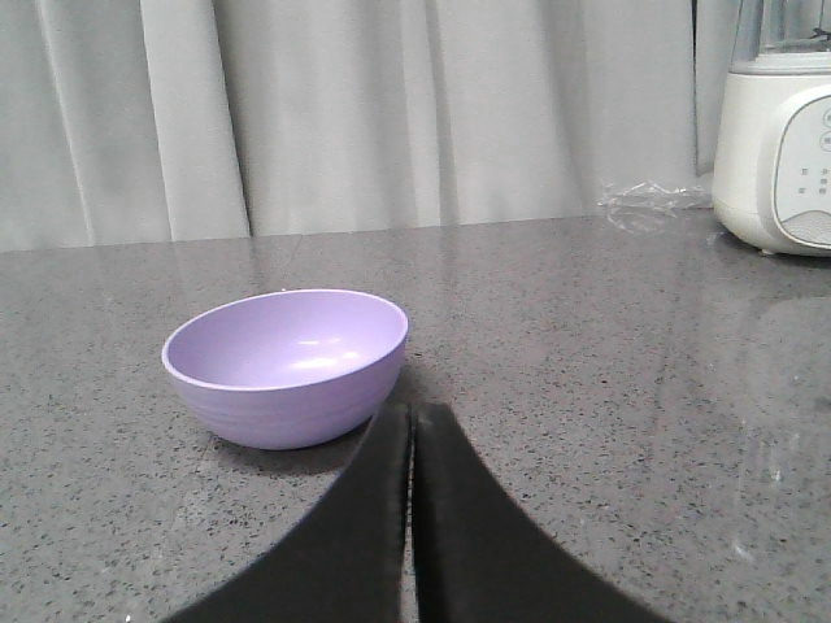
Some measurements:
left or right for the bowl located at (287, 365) Easy: left.
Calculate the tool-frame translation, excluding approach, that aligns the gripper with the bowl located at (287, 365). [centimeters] Move the gripper 7.6 centimeters to the left and 11.8 centimeters down.
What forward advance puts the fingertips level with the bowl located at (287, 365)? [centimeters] Approximately 26.1 centimeters.
